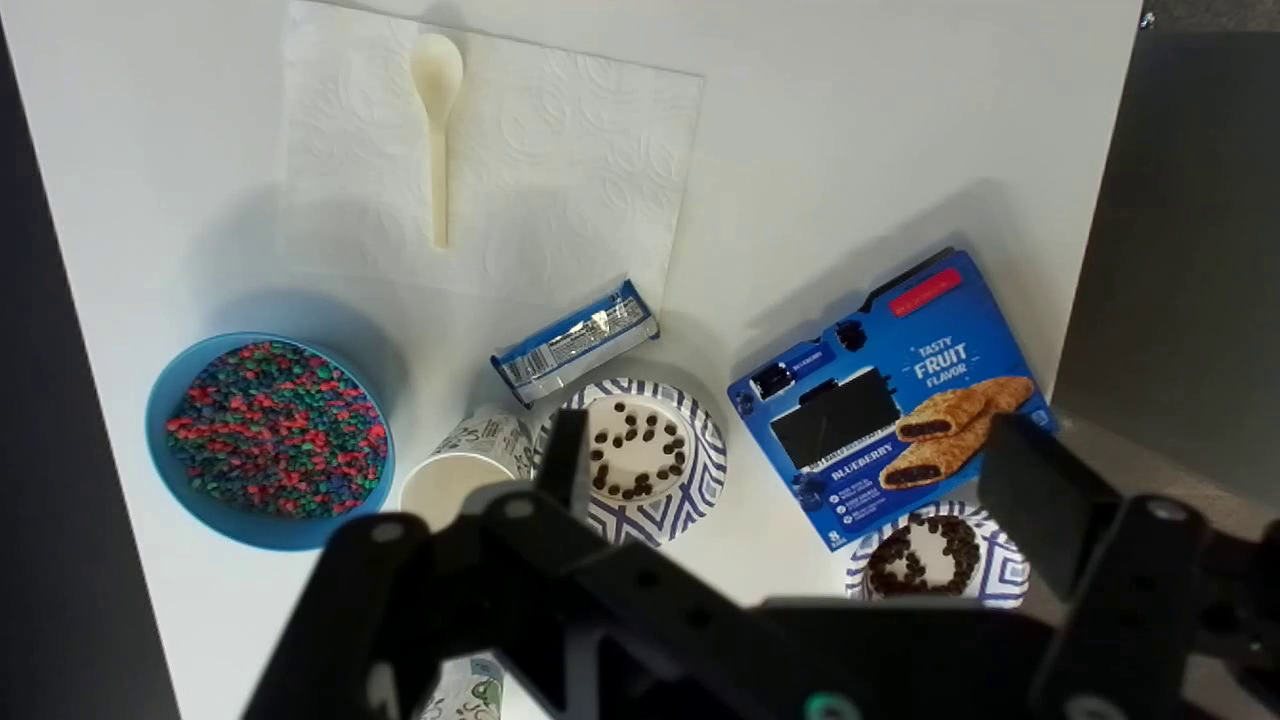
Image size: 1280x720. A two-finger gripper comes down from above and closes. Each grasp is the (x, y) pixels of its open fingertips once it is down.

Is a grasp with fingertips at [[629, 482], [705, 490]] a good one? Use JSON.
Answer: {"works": false, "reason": "finger_hits_object"}

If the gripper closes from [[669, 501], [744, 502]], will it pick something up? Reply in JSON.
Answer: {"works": false, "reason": "off_balance"}

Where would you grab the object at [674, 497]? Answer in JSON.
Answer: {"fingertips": [[681, 442], [734, 436]]}

